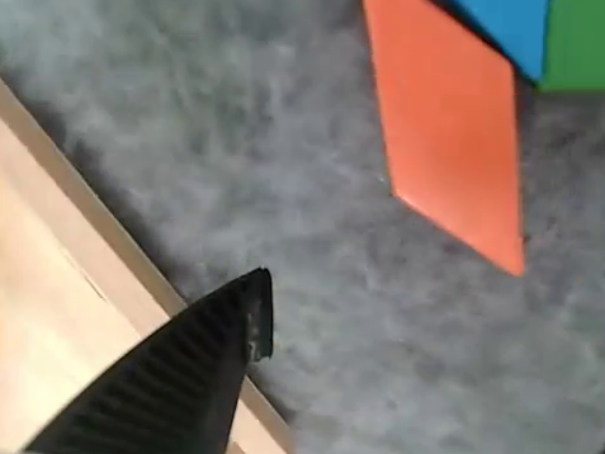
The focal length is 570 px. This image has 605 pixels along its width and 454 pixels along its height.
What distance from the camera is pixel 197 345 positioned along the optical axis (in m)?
0.10

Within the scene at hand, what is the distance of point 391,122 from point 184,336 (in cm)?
5.7

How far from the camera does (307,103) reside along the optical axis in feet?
0.39

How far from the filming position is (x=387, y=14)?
102 mm

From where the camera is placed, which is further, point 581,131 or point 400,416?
point 400,416

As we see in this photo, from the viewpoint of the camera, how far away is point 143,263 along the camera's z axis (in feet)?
0.45

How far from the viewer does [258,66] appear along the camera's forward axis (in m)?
0.12

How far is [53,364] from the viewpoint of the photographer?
155mm

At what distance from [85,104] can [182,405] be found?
7.0cm

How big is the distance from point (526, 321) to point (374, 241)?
0.04m

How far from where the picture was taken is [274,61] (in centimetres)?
11.6

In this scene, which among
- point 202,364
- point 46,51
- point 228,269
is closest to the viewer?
point 202,364

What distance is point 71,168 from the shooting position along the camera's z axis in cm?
12.9

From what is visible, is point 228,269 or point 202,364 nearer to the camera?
point 202,364

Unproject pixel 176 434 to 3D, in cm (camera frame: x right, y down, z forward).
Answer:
(-1.8, 3.0, 8.4)

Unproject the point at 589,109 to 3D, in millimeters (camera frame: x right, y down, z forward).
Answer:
(60, -24, 118)

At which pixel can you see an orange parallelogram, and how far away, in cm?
(445, 108), 11.0 cm
